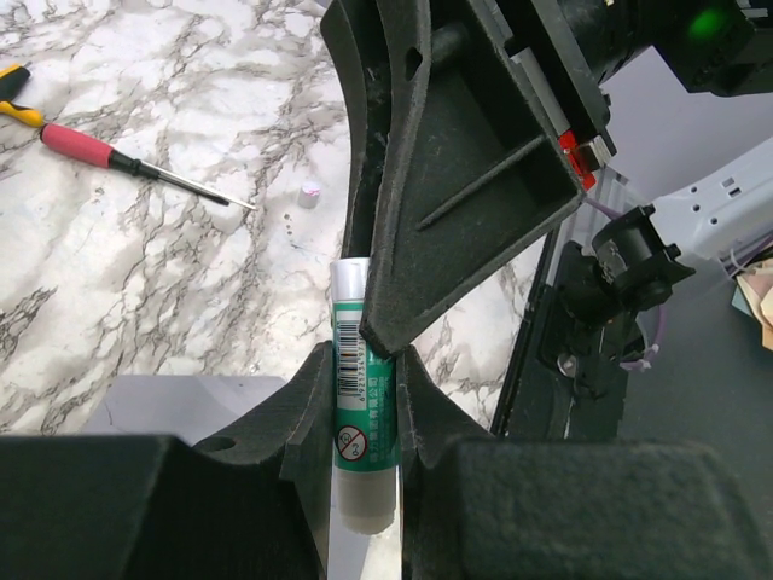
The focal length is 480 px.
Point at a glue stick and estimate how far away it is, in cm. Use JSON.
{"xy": [366, 413], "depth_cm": 13.0}
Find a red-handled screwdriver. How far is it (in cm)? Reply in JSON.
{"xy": [63, 139], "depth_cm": 40.9}
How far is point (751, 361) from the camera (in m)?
0.64
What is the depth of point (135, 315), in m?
0.38
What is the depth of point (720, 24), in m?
0.19
